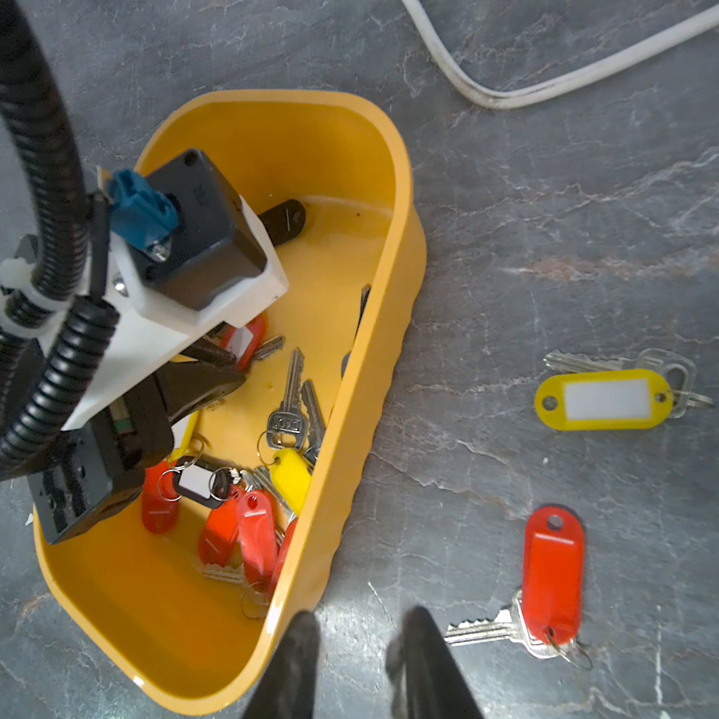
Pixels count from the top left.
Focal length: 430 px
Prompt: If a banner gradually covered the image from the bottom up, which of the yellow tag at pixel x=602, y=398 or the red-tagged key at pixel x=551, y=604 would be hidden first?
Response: the red-tagged key

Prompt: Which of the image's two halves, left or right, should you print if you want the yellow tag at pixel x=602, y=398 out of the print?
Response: left

